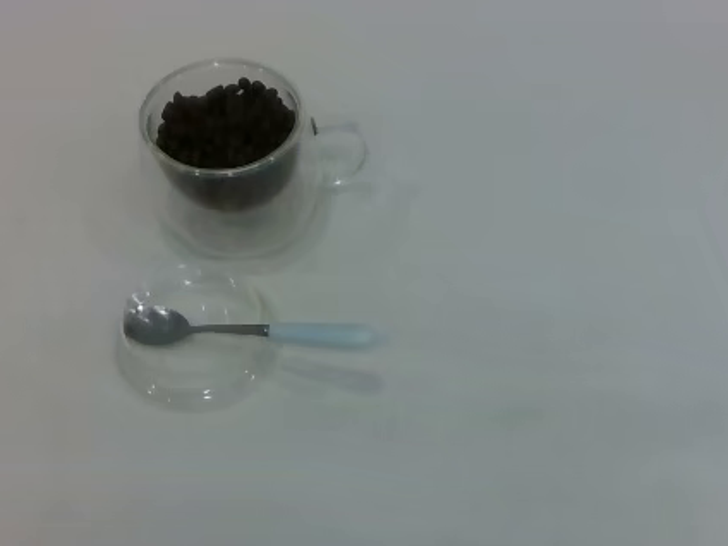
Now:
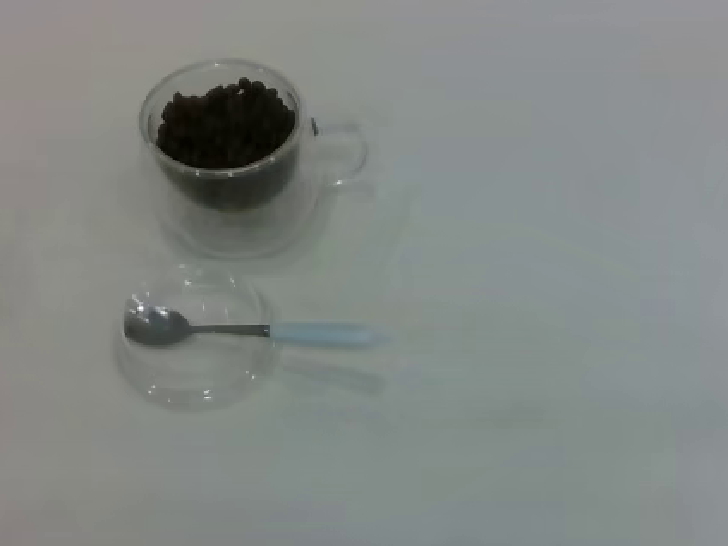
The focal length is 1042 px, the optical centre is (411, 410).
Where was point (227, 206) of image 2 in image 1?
[227, 206]
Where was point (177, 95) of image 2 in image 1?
[177, 95]
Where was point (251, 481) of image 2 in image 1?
[250, 481]
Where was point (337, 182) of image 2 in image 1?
[337, 182]
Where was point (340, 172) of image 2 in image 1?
[340, 171]
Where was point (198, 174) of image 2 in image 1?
[197, 174]
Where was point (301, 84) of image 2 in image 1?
[300, 84]
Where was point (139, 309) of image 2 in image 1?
[139, 309]
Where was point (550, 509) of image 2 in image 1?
[550, 509]
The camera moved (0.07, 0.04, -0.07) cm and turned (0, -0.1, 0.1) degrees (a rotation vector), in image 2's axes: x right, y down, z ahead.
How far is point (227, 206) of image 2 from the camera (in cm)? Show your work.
Same point in image 1: (227, 206)
Lens distortion: small
With the camera's turn undone = (227, 206) rotated by (0, 0.1, -0.1) degrees = (229, 206)
Shift in x = 229 - 227 = 2 px, too small to triangulate
Estimated depth ~ 56.9 cm
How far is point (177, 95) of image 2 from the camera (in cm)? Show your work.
Same point in image 1: (177, 95)
Lens distortion: small
With the camera's turn undone = (177, 95) rotated by (0, 0.1, -0.1) degrees = (178, 96)
Shift in x = 178 - 177 = 1 px, too small to triangulate
Estimated depth ~ 57.5 cm
